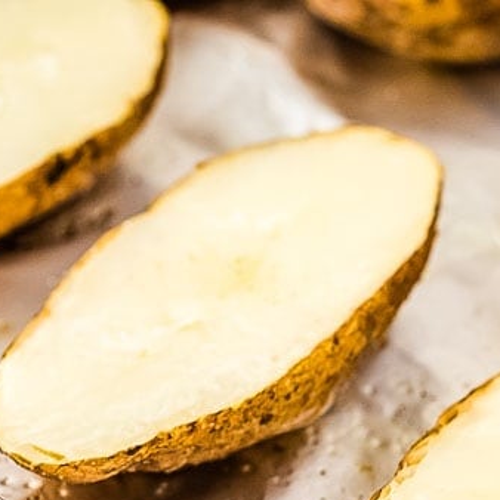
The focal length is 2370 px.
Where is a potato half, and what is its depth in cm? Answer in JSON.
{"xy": [218, 308], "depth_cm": 47.1}
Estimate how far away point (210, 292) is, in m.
0.473
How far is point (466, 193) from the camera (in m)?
0.544
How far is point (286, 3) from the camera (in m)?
0.592
